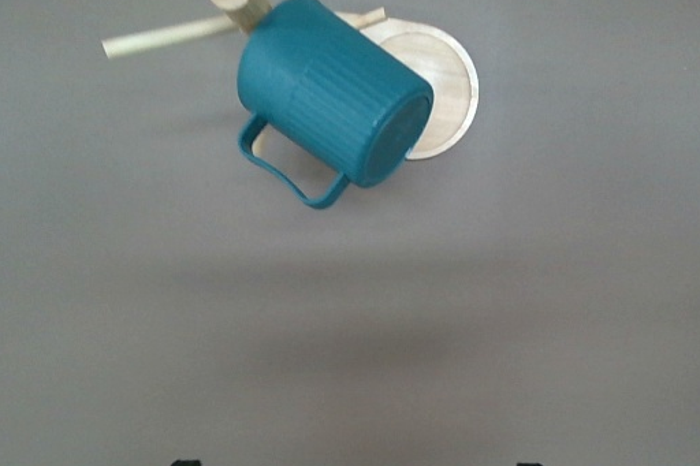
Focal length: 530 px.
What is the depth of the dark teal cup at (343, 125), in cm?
31.5
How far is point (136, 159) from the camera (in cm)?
56.1
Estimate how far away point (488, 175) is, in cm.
58.2
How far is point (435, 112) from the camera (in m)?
0.558
